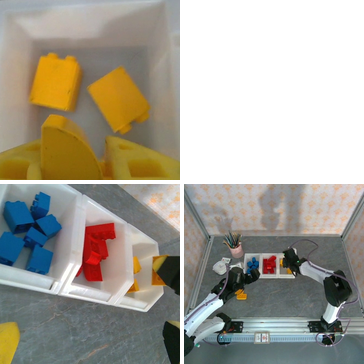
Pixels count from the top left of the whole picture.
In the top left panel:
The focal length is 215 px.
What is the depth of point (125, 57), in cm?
19.6
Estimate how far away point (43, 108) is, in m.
0.195
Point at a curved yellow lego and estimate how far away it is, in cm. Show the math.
Position in the image: (66, 156)
Opposite edges: (40, 157), (95, 157)
Size in the image = 95 − 40 = 55 px
Physical size ≈ 1.7 cm
Depth = focal length × physical size / size in the image = 215 × 1.7 / 55 = 6.6 cm
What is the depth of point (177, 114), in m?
0.109
